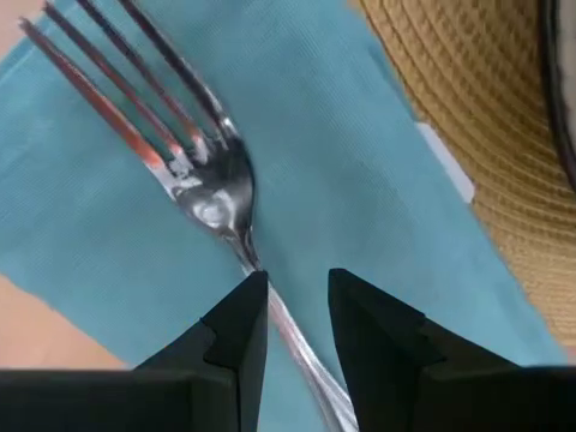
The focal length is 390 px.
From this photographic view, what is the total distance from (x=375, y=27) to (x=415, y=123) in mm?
30

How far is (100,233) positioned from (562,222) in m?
0.160

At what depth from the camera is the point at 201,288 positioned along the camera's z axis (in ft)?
0.415

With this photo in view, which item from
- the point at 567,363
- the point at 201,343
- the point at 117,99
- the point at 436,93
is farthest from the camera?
the point at 567,363

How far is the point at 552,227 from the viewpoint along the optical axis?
5.77 inches

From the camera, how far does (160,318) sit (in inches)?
5.03

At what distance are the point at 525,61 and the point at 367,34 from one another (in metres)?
0.053

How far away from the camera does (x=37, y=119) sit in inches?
3.90

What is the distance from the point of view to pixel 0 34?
9.7 centimetres

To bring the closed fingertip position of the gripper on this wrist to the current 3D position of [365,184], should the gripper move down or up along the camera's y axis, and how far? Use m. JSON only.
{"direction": "up", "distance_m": 0.030}

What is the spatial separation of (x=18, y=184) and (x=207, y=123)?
0.055m

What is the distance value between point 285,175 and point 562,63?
3.14 inches

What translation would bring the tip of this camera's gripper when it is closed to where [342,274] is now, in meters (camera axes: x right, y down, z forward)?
(0.011, -0.005, -0.008)

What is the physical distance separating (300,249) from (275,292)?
0.017 m

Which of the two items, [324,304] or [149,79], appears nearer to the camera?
[149,79]

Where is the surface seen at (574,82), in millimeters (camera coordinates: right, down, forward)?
(78, -37, 111)

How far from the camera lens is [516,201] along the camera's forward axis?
0.141 meters

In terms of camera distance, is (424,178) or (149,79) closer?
(149,79)

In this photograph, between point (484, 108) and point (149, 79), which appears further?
point (484, 108)

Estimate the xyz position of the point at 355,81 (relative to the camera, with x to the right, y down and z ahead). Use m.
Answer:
(0.019, -0.038, 0.112)

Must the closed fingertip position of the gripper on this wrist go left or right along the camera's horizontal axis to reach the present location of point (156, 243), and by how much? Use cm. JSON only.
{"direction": "left", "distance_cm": 4.4}

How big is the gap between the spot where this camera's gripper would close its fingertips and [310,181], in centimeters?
3.3

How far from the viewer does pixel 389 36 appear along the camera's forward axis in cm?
11.6

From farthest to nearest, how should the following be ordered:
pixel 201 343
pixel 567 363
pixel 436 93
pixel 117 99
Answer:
1. pixel 567 363
2. pixel 436 93
3. pixel 117 99
4. pixel 201 343

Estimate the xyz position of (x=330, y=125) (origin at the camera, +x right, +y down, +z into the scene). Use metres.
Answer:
(0.012, -0.026, 0.114)

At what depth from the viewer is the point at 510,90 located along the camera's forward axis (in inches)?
5.02

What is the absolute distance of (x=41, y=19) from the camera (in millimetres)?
96
